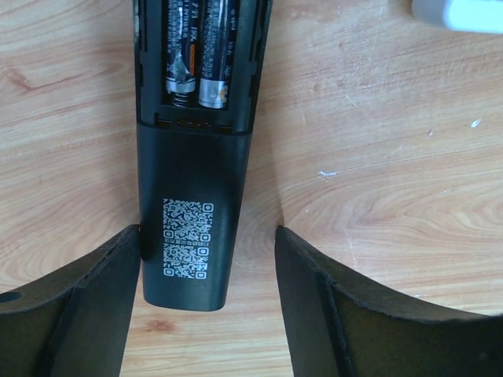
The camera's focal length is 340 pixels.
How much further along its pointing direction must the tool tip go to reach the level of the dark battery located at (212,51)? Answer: 0.013 m.
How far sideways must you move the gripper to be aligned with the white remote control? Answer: 0.067 m right.
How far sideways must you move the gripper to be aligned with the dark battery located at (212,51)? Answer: 0.002 m right.
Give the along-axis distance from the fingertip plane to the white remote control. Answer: 0.006 m.
